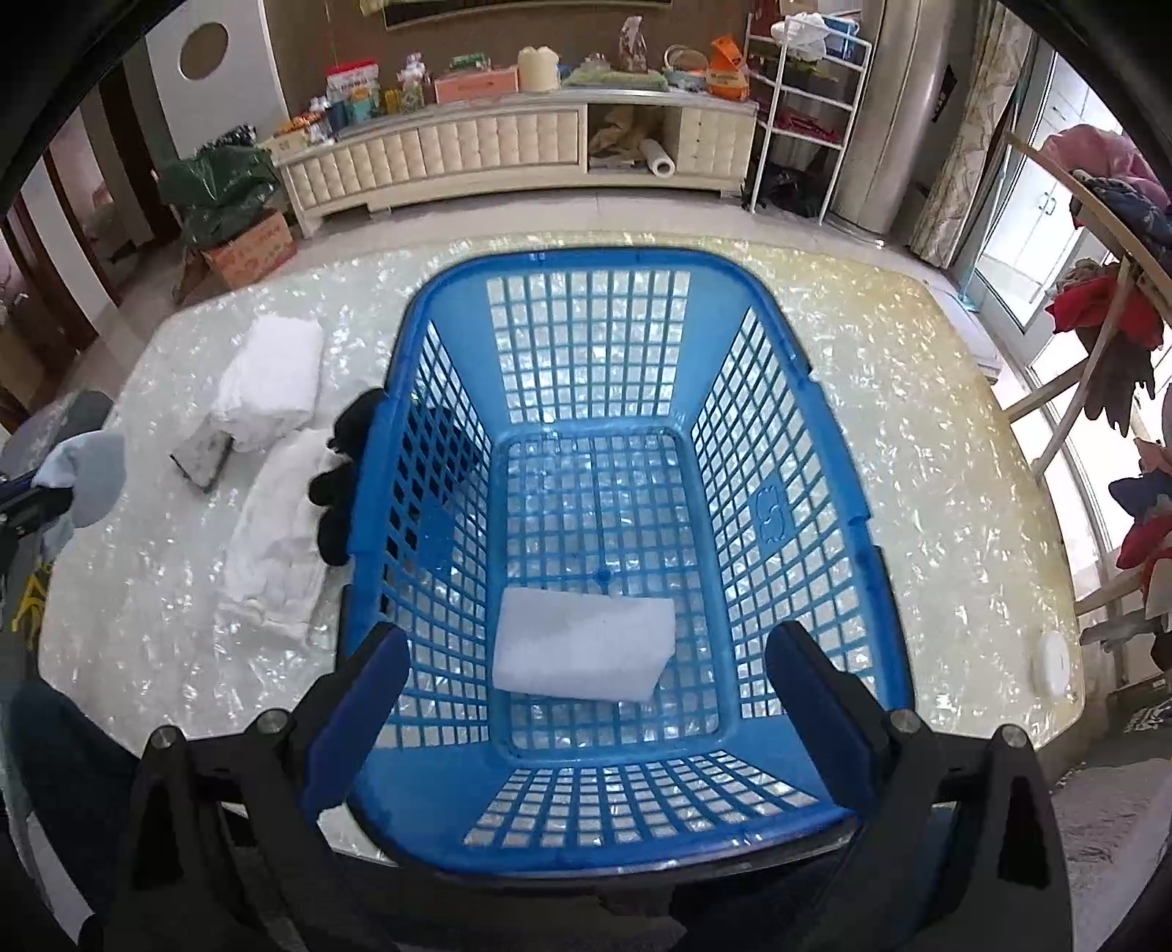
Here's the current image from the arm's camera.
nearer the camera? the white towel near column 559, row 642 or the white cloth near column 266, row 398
the white towel
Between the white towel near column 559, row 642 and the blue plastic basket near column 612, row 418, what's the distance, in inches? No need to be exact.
about 6 inches
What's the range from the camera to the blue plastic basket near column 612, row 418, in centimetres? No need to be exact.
about 30 centimetres
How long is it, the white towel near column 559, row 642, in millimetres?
about 92 millimetres
